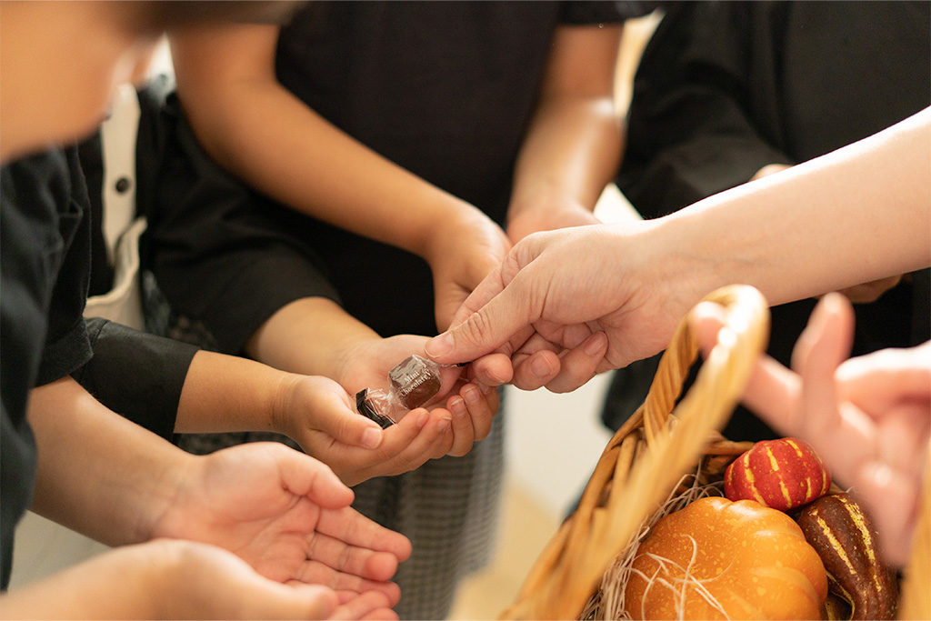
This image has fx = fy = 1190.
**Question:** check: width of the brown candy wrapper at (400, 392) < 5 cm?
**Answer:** yes

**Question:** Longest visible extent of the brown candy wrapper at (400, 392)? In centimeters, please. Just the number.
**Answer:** 4.5

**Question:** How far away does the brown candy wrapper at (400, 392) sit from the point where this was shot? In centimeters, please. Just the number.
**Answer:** 59.2

